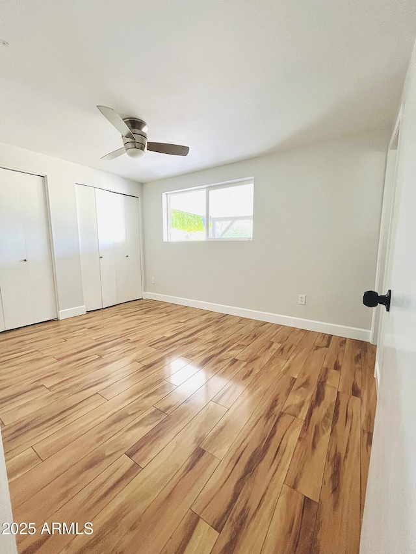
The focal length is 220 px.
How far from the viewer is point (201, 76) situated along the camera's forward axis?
1531 mm

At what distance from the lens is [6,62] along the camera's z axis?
1401 millimetres

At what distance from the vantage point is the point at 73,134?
2.33 meters

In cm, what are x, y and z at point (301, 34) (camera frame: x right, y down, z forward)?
(54, -139, 123)

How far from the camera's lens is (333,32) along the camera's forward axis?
47.8 inches

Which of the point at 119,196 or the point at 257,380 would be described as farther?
the point at 119,196

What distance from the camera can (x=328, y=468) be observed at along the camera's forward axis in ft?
3.42

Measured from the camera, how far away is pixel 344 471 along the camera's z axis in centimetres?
103

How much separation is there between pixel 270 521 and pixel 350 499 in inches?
14.4

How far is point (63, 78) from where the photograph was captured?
5.06 feet

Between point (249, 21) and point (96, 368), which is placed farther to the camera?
point (96, 368)

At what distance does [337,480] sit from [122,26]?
2557 millimetres

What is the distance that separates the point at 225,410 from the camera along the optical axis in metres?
1.41

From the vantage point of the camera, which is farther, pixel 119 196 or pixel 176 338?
pixel 119 196

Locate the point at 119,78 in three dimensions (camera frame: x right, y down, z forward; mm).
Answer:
(-634, -1427, 1549)

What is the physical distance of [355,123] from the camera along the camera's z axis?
2.09 metres

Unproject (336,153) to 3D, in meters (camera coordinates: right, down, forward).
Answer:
(1.44, -1.39, 2.42)

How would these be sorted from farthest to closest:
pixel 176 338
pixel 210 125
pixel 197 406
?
pixel 176 338 > pixel 210 125 > pixel 197 406

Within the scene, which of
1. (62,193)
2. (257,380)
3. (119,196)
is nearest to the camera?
(257,380)

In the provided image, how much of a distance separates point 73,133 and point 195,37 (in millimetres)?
1738

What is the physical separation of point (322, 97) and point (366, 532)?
2.48 meters

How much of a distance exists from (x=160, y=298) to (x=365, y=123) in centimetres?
385

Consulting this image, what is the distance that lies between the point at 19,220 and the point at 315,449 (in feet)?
12.5
